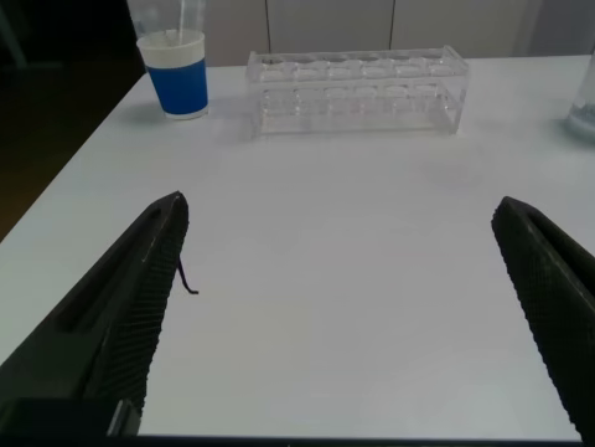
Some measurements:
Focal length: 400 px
> What's the as-the-crow-flies distance from point [513, 191] to point [527, 104]?
a: 4 in
b: 8 in
c: 14 in
b
> Is point [403, 241] more remote from the camera than point [45, 343]?
a: No
b: Yes
b
> Quick one: depth of point [513, 191]?
a: 64 in
b: 135 in
c: 31 in
d: 15 in
d
> At what distance from the camera does point [44, 332] appear?
a: 3 in
b: 5 in
c: 10 in
a
> From the camera's point of view, is point [244, 61] more than 100 in away?
a: Yes
b: No
b
> Depth estimate for point [27, 174], please.
a: 122 in
b: 73 in
c: 205 in
b
